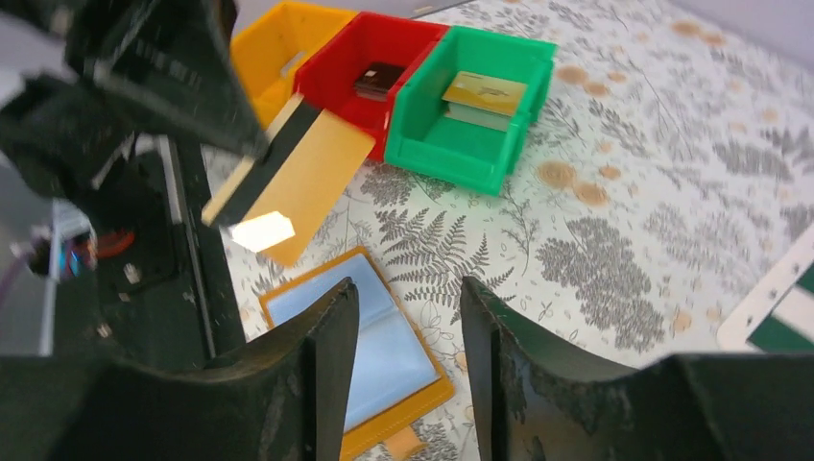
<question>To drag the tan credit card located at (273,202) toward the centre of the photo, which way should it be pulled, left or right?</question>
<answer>right</answer>
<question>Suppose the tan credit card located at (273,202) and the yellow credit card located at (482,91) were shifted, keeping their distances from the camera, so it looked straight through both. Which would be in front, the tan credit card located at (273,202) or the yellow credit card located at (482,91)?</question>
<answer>the tan credit card</answer>
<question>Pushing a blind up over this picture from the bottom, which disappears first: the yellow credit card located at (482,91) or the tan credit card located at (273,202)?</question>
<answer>the tan credit card</answer>
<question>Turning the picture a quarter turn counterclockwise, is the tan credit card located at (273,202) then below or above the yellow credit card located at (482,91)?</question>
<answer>below</answer>
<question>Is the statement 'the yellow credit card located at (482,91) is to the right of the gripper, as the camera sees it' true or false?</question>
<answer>true</answer>
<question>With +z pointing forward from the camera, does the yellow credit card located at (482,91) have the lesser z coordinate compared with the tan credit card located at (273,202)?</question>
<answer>no</answer>
